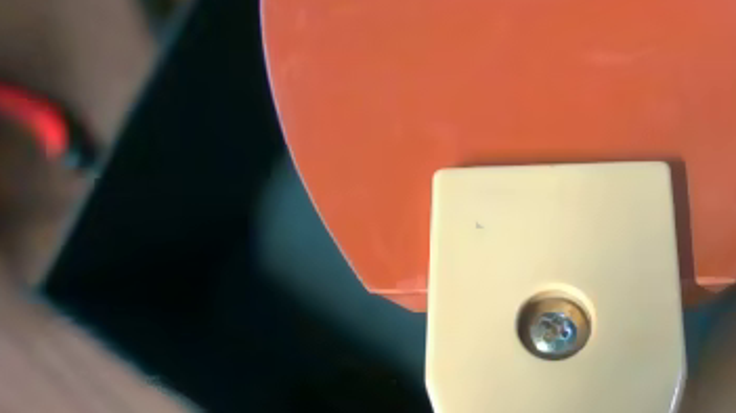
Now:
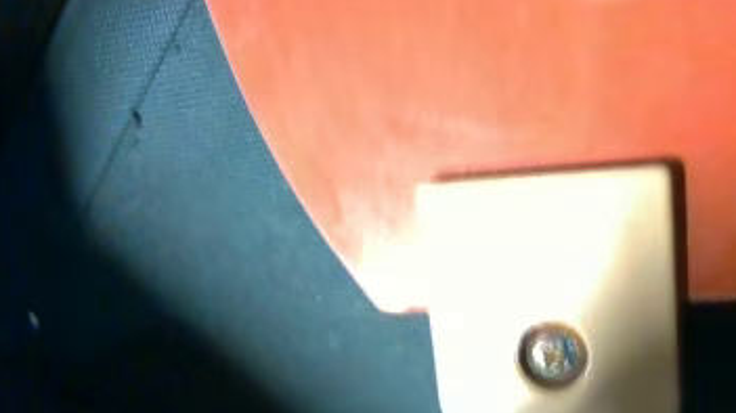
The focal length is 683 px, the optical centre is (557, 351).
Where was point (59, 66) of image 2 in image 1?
[268, 209]
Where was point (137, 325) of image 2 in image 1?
[292, 309]
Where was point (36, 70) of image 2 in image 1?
[260, 211]
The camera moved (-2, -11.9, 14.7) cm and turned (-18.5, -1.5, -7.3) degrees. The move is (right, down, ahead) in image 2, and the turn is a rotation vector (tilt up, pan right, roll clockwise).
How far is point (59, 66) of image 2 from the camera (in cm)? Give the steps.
In image 1: (268, 209)
Lens distortion: small
With the camera's turn undone = (268, 209) rotated by (18.5, 1.5, 7.3) degrees = (288, -85)
Disparity in x = 288 − 59 = 229 px
Pixels from centre = 288 − 557 = -269 px
Depth = (focal length × move right − pixels from centre × move ahead) ÷ disparity = (683 × (-2) − (-269) × 14.7) ÷ 229 = (-1366 − (-3954.3)) ÷ 229 = 2588.3 ÷ 229 = 11.3 cm
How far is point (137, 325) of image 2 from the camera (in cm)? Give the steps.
In image 1: (292, 309)
Lens distortion: small
With the camera's turn undone = (292, 309) rotated by (18.5, 1.5, 7.3) degrees = (314, 41)
Disparity in y = 41 − 325 = -284 px
Pixels from centre = 41 − 351 = -310 px
Depth = (focal length × move down − pixels from centre × move ahead) ÷ disparity = (683 × (-11.9) − (-310) × 14.7) ÷ (-284) = (-8127.7 − (-4557)) ÷ (-284) = -3570.7 ÷ (-284) = 12.6 cm
